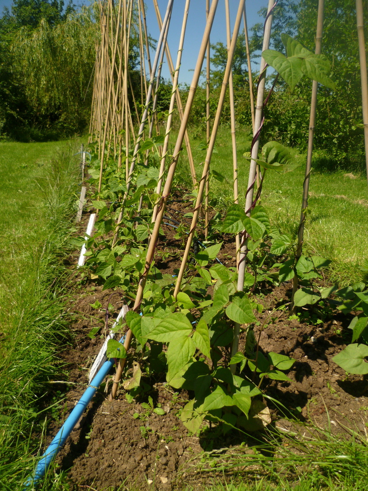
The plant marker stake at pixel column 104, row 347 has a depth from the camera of 107.5 cm.
